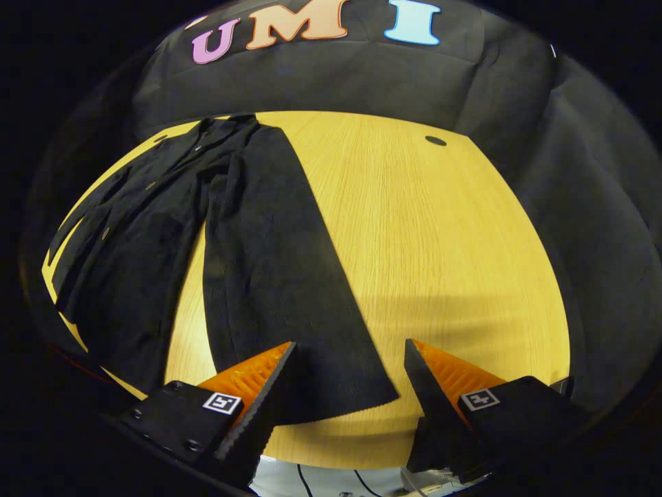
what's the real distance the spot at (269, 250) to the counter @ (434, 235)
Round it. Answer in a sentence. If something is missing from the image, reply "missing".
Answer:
My estimate is 18 centimeters.
